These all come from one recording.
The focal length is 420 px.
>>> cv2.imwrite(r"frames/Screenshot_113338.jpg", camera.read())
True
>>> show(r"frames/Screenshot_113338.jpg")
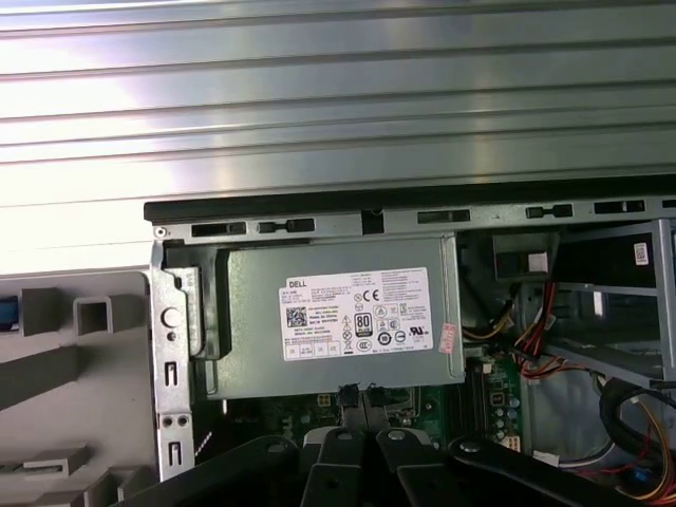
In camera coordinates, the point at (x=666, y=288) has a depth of 21.3 cm.
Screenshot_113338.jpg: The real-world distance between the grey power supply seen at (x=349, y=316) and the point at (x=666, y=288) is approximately 16.4 cm.
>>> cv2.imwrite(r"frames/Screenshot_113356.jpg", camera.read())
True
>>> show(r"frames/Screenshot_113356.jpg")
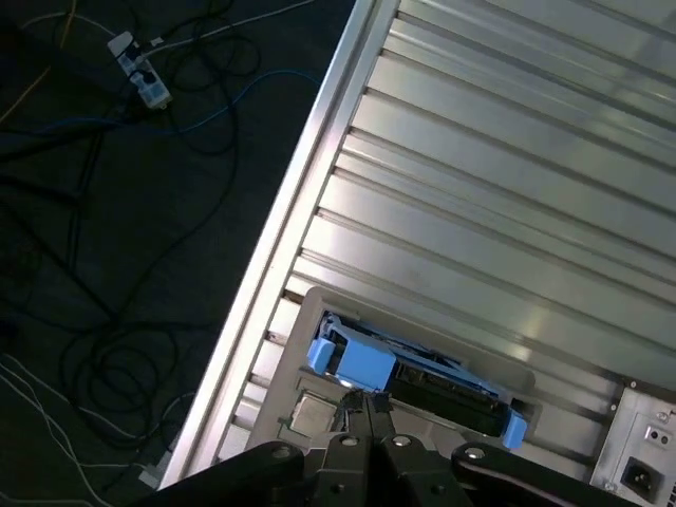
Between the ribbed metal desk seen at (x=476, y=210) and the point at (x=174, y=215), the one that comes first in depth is the ribbed metal desk seen at (x=476, y=210).
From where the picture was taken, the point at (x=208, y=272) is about 117.8 cm away.
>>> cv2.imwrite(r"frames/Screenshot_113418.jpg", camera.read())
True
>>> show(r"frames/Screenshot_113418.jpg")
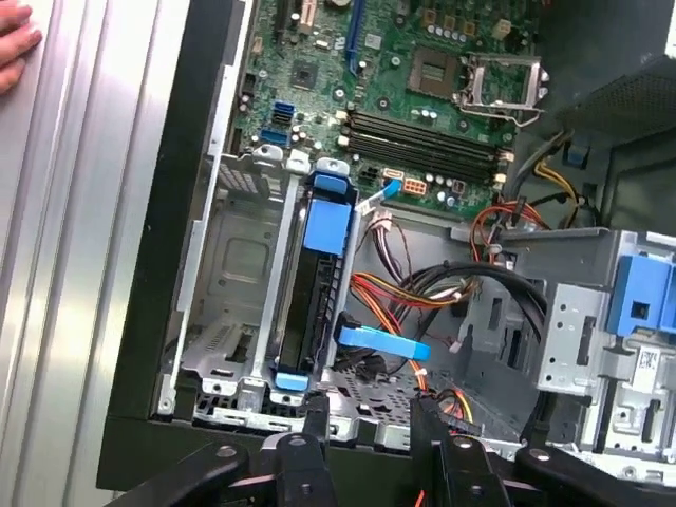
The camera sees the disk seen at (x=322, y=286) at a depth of 22.9 cm.
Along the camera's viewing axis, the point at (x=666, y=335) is 24.7 cm out.
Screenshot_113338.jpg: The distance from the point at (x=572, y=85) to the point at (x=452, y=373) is 31.8 cm.
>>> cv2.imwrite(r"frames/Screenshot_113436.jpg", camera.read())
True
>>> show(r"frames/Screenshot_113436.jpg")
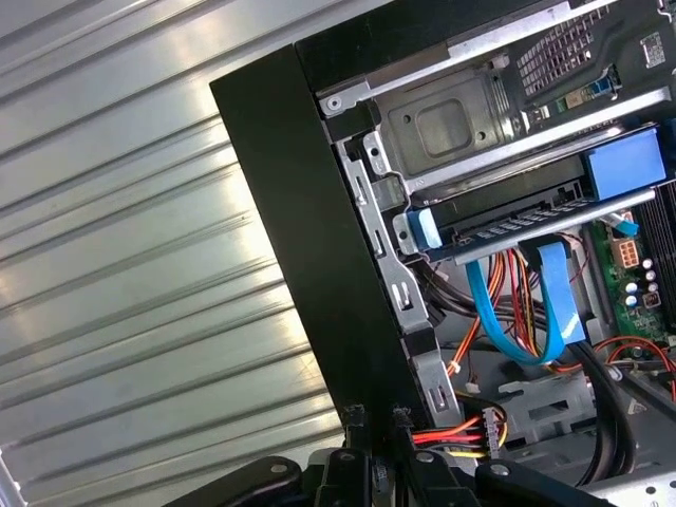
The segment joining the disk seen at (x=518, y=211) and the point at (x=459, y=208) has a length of 2.5 cm.
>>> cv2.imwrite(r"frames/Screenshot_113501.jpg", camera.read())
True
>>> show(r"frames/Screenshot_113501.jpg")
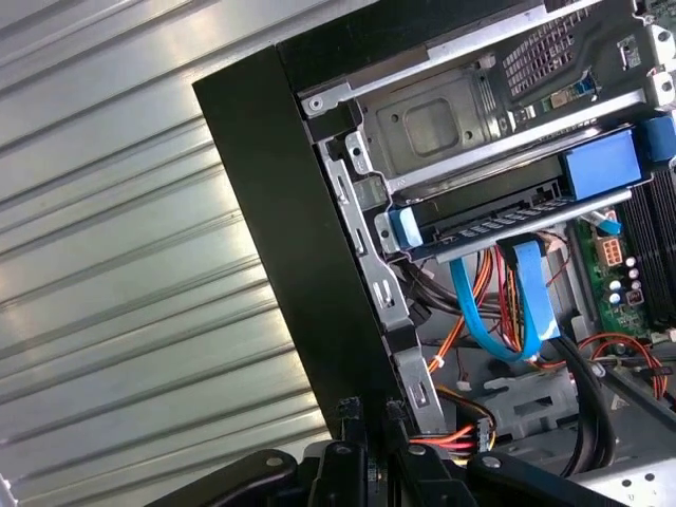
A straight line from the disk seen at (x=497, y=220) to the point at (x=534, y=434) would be 25.5 cm long.
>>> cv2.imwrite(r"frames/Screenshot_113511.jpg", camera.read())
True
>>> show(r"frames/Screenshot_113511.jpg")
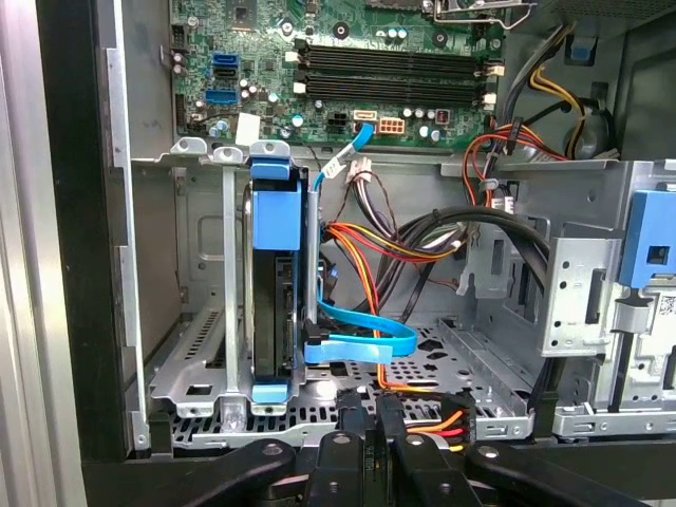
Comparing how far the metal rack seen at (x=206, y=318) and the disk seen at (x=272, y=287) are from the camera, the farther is the metal rack.
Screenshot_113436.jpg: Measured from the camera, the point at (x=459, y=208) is 17.9 cm away.
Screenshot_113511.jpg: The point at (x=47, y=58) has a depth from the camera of 15.4 cm.
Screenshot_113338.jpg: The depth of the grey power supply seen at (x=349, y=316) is 21.6 cm.
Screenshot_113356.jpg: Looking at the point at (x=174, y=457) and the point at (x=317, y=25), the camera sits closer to the point at (x=174, y=457).
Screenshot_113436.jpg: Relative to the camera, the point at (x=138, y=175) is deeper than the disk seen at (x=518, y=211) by 17.0 cm.
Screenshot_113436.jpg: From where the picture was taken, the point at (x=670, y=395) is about 28.9 cm away.
